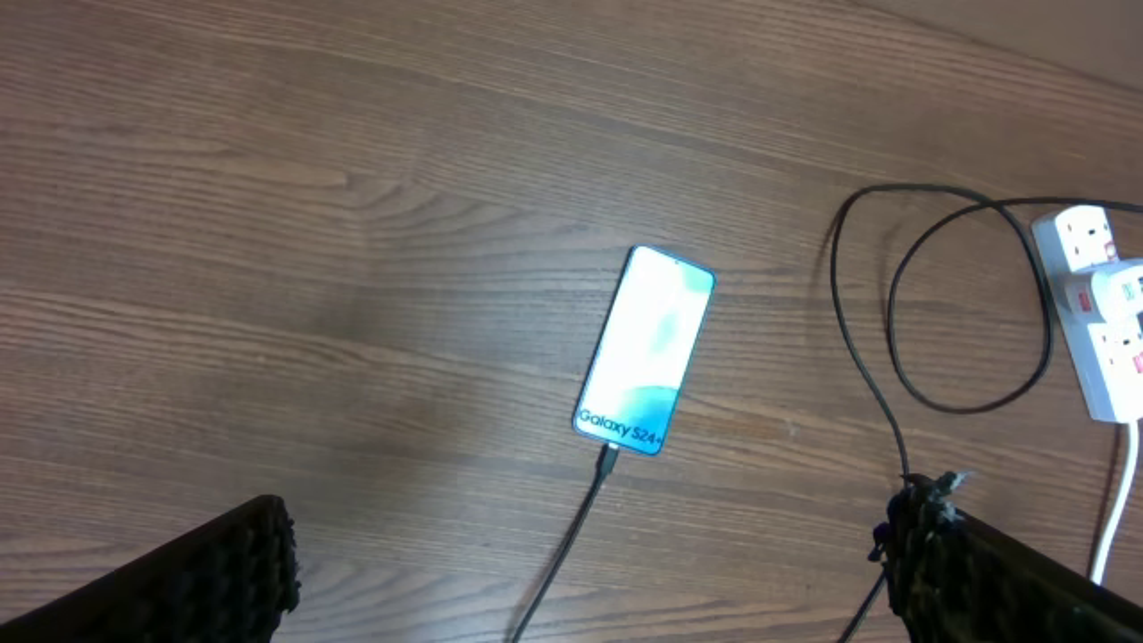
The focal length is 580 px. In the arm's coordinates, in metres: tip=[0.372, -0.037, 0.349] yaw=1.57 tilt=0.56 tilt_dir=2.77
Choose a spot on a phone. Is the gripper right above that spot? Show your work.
Phone: pixel (645, 350)
Spot straight below the gripper: (465, 394)
Gap right in the picture ≈ 0.140 m
Gap up in the picture ≈ 0.034 m
Picture right, in the arm's axes = (cos(yaw), sin(yaw)) = (cos(1.57), sin(1.57)) = (0.001, 1.000)
Picture up, in the arm's axes = (-sin(yaw), cos(yaw)) = (-1.000, 0.001)
Move = gap right × picture right + gap up × picture up = 0.140 × (0.001, 1.000) + 0.034 × (-1.000, 0.001) = (-0.034, 0.140) m
Goal = tip + move = (0.372, -0.037) + (-0.034, 0.140) = (0.338, 0.103) m
Distance to move = √((-0.034)² + 0.140²) = 0.144 m
Lined up (within 0.02 m)? 0.144 ≥ 0.02, so no
